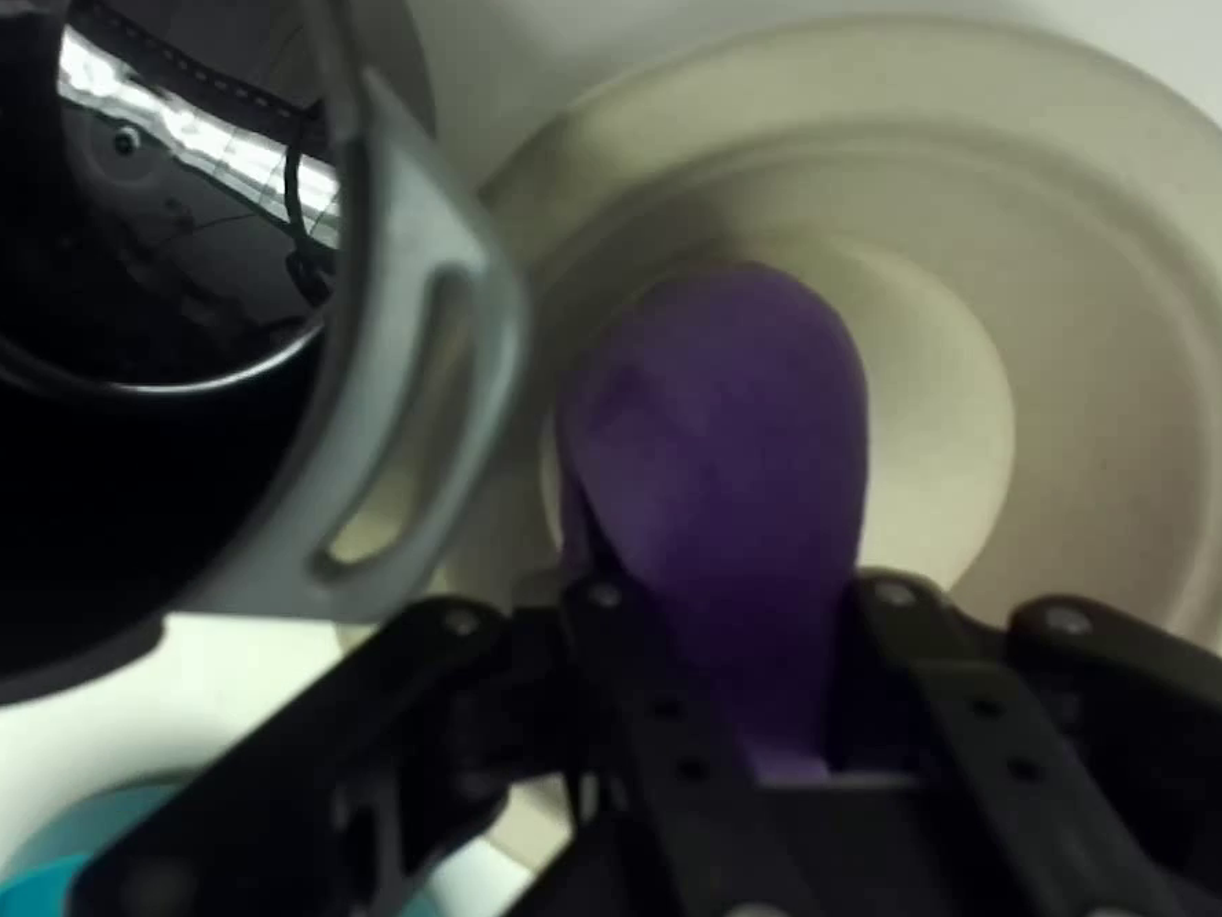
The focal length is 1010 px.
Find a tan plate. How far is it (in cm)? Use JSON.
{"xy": [1166, 259], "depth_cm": 14.9}
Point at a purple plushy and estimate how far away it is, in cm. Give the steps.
Pixel: (725, 412)
Endpoints: (564, 517), (862, 517)
Apparent size = 862 - 564 = 298 px
Real size ≈ 4.2 cm
Depth = focal length · real size / apparent size = 1010 · 4.2 / 298 = 14.2 cm
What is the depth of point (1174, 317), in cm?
15.4
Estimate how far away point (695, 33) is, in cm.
16.8
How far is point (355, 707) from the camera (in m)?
0.106
